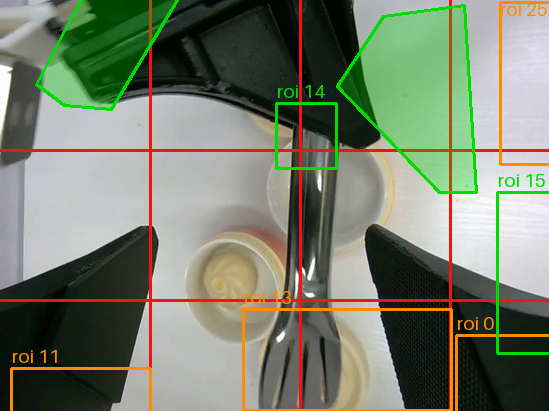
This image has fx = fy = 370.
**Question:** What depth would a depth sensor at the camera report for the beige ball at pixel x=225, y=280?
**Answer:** 0.371 meters

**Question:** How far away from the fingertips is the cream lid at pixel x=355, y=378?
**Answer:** 0.286 meters

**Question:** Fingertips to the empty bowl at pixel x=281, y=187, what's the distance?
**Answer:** 0.211 meters

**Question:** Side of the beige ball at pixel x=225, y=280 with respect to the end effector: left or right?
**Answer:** left

